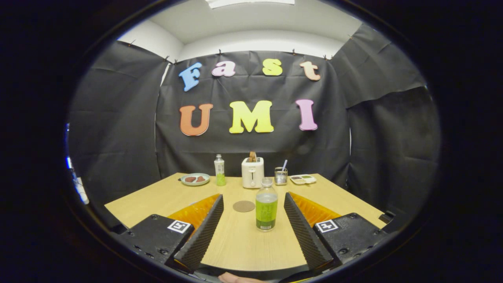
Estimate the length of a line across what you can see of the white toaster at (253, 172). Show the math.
Physical size ≈ 12.1 cm
Opposite edges: (241, 172), (263, 172)
Size in pixels = 263 − 241 = 22 px
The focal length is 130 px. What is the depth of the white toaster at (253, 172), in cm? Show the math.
Distance = focal length × physical size / size in pixels = 130 × 12.1 / 22 = 71.5 cm
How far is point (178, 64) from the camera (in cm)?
96.4
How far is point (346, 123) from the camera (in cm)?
93.2
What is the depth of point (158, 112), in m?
0.924
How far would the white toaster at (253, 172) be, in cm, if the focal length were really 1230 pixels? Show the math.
Distance = focal length × physical size / size in pixels = 1230 × 12.1 / 22 = 676.5 cm
